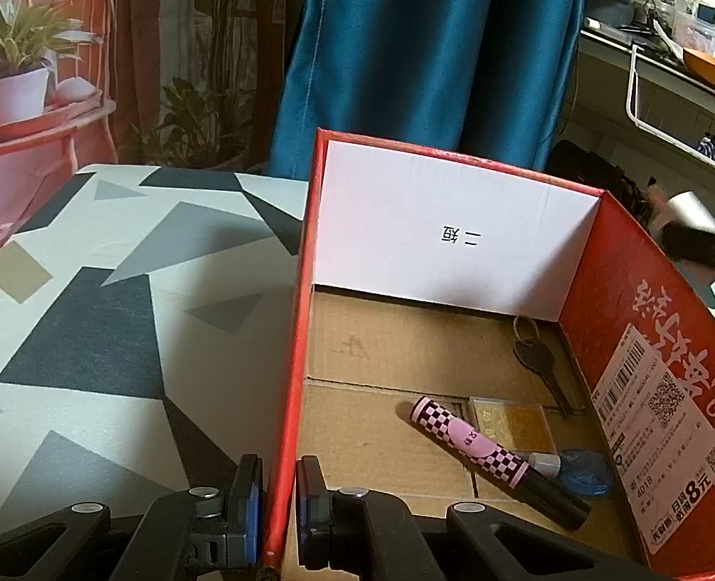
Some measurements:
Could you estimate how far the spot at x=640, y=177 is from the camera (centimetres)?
I'd estimate 121.2 cm.
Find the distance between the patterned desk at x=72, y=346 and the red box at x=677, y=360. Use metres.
Around 0.382 m.
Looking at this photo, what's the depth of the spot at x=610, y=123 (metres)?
1.211 m.
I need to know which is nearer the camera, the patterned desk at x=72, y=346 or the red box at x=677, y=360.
The nearer one is the red box.
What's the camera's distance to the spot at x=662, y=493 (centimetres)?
The depth is 25.2 cm.
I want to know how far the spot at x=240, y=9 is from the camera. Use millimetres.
Maybe 1093 mm.
